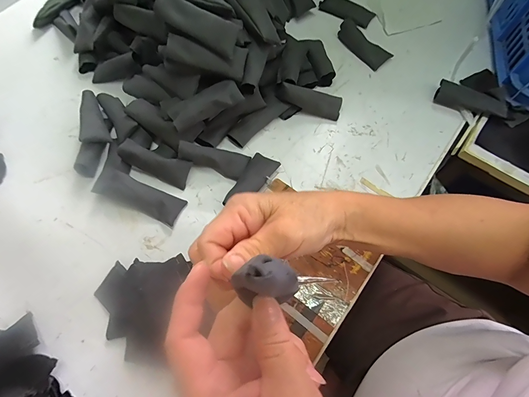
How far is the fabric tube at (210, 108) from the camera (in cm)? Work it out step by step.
Opposite edges: (173, 124), (237, 86)
Real span ≈ 10.4 cm
Span in the image = √((237 - 173)² + (124 - 86)²) = 74 px
Focal length ≈ 300 px
Depth = focal length · real span / span in the image = 300 · 10.4 / 74 = 42.2 cm
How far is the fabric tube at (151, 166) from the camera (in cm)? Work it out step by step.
Opposite edges: (117, 149), (187, 176)
Real span ≈ 11.0 cm
Span in the image = √((187 - 117)² + (176 - 149)²) = 75 px
Depth = focal length · real span / span in the image = 300 · 11.0 / 75 = 44.0 cm
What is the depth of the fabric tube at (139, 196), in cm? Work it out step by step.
Opposite edges: (97, 178), (179, 215)
Real span ≈ 12.6 cm
Span in the image = √((179 - 97)² + (215 - 178)²) = 90 px
Depth = focal length · real span / span in the image = 300 · 12.6 / 90 = 42.0 cm
